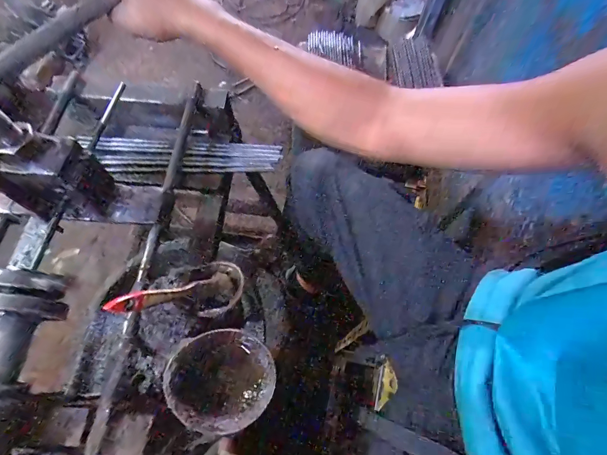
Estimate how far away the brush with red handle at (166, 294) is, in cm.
40.7
